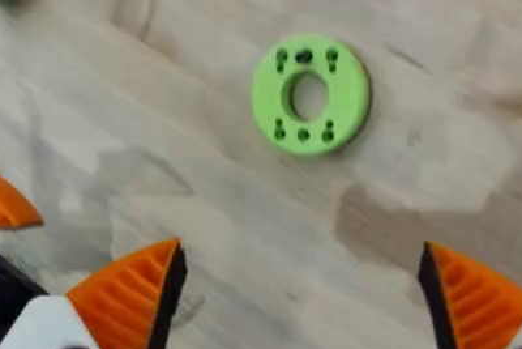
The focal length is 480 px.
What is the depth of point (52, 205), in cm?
48.6
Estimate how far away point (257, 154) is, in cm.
39.7
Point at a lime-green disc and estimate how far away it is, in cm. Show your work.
Pixel: (315, 54)
Edge pixels: (311, 35), (311, 156)
Span in the image = 156 − 35 = 121 px
Real span ≈ 8.6 cm
Distance from the camera = focal length × real span ÷ span in the image = 480 × 8.6 ÷ 121 = 34.1 cm
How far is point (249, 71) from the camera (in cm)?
38.6
